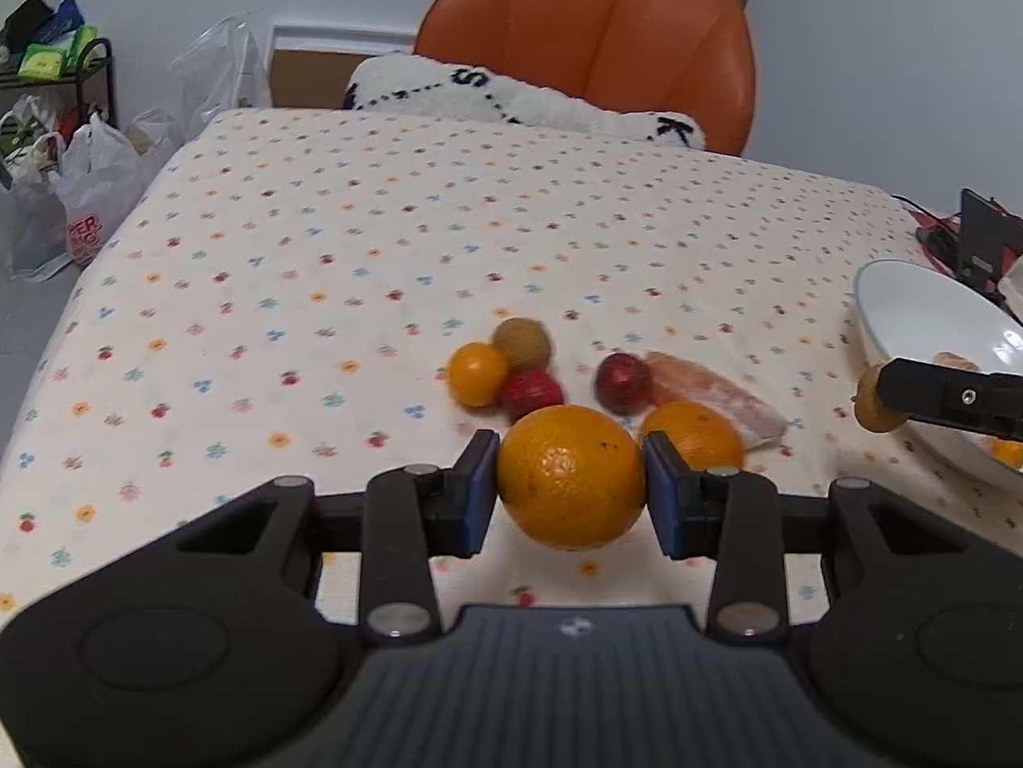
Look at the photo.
Would the orange chair near 595,31 need a longer hook than the brown fruit near 522,345 to pull it in to the camera?
1) no 2) yes
2)
Suppose you list the objects from nearest to farthest relative to the camera. Is the orange chair near 595,31 listed later than the brown fruit near 522,345?
1) yes 2) no
1)
With y measured upward from the image's bottom edge, is the y of the orange chair near 595,31 greater than the y of the small orange fruit near 477,373?
1) yes 2) no
1)
